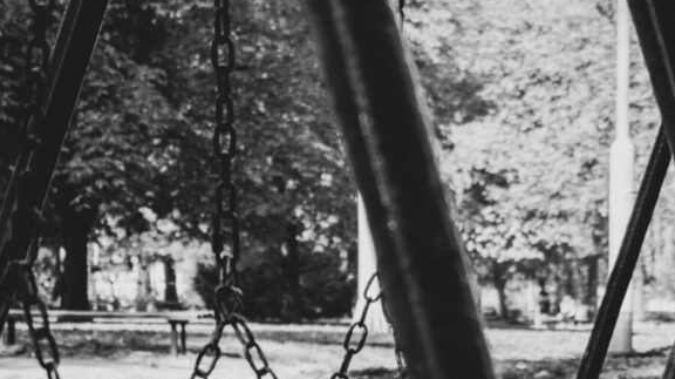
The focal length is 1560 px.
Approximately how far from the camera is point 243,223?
29168 mm

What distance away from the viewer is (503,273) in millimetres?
43434

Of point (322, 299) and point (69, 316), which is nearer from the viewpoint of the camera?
point (69, 316)

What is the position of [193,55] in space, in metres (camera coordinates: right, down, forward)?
(-2.44, -2.27, 26.54)

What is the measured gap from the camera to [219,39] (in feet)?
13.9

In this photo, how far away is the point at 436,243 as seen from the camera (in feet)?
5.91

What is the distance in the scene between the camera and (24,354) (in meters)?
19.9

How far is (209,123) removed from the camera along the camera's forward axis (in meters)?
26.7

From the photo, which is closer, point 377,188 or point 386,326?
point 377,188

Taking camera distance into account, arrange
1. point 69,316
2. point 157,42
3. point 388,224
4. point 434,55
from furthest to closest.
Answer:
point 434,55
point 157,42
point 69,316
point 388,224

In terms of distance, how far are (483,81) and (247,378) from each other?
17.4 meters

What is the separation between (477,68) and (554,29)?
2145 mm

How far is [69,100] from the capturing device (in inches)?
167

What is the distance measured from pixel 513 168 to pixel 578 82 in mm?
2557

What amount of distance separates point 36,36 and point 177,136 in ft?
74.9

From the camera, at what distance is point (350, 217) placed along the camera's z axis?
32.2m

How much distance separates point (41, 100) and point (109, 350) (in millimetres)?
17799

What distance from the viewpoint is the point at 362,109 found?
1.83m

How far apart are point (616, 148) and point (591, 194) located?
12.0 meters

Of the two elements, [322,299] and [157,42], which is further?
[322,299]

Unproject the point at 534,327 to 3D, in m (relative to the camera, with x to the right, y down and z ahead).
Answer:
(4.74, 3.32, 37.54)

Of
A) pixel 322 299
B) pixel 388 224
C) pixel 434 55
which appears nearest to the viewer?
pixel 388 224

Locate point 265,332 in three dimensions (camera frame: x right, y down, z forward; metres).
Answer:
(-1.21, 2.39, 26.07)
